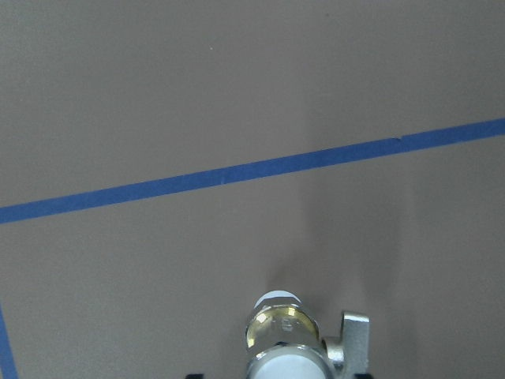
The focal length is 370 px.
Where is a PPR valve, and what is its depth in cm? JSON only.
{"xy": [286, 347], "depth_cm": 15.4}
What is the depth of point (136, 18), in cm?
21.9
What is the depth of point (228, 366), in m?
0.24
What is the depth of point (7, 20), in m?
0.22
